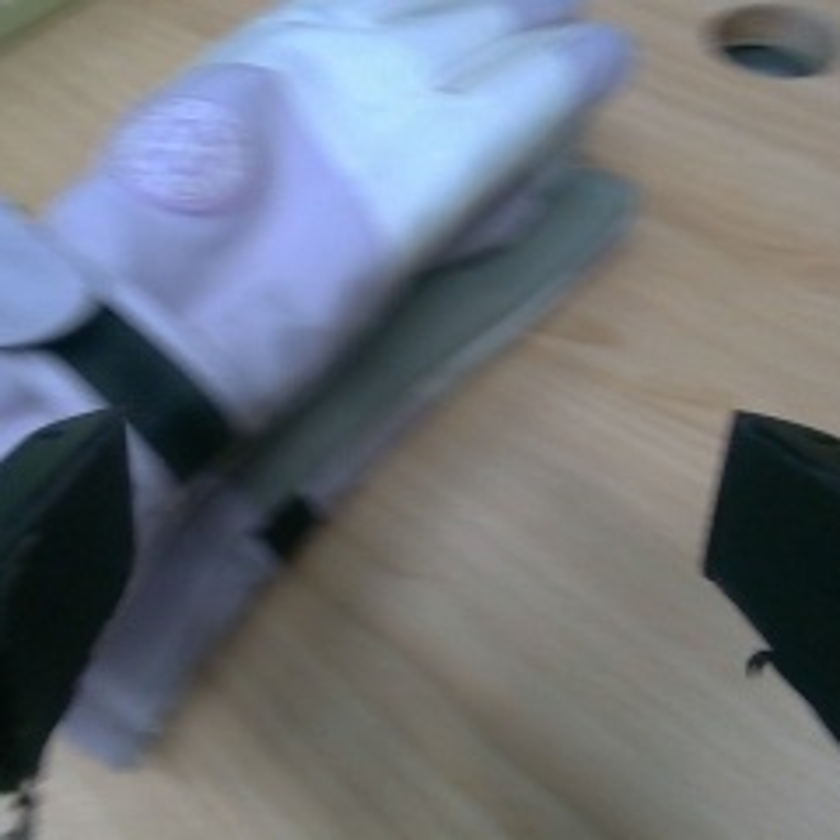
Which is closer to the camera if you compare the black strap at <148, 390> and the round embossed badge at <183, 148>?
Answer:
The black strap
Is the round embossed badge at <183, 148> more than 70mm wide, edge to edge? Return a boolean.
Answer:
False
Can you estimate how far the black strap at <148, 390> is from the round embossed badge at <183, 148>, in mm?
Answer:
59mm
